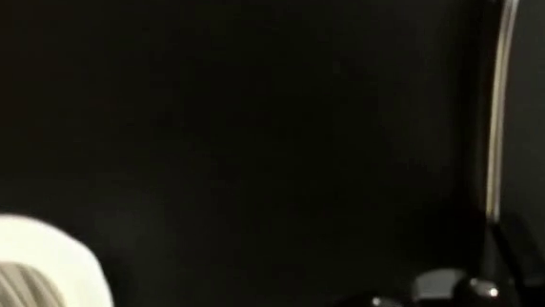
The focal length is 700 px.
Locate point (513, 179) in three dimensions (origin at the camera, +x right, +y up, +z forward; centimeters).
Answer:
(6.0, -0.6, 16.9)

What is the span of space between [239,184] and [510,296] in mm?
75

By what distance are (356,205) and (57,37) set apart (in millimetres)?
80

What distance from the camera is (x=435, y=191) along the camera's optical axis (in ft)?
0.557

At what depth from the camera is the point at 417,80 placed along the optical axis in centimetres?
16.7

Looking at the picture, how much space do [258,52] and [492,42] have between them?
55 mm

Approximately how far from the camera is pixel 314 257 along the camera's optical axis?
0.174 m

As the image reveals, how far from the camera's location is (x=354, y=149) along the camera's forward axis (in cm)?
17.0

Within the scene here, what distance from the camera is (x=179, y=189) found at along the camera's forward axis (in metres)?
0.173

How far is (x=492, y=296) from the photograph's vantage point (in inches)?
4.68

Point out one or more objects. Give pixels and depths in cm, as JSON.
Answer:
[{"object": "glossy metal utensil", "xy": [501, 91], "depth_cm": 16.2}]

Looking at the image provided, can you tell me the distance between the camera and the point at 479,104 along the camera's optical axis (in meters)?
0.165

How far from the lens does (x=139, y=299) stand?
0.177 metres

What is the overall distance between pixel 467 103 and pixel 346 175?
0.113 feet

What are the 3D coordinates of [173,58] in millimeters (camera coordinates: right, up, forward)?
(-22, 22, 170)
